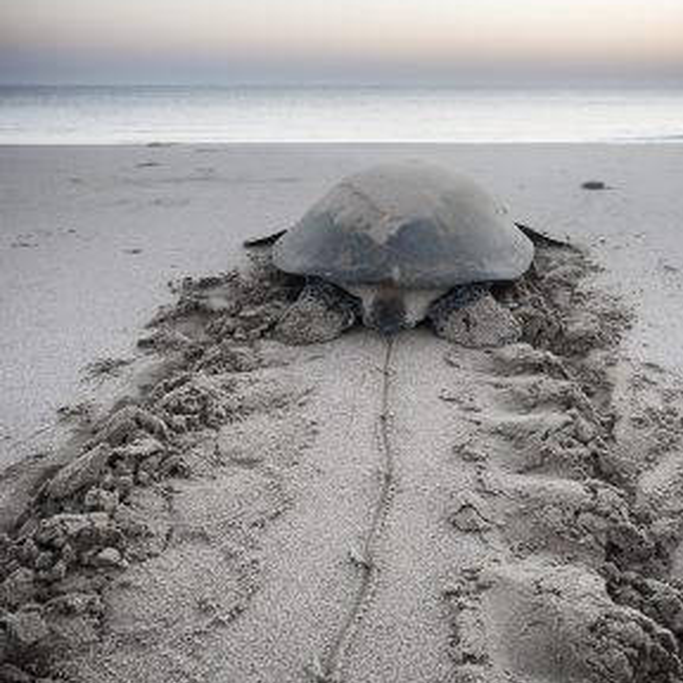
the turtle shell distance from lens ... 230 cm
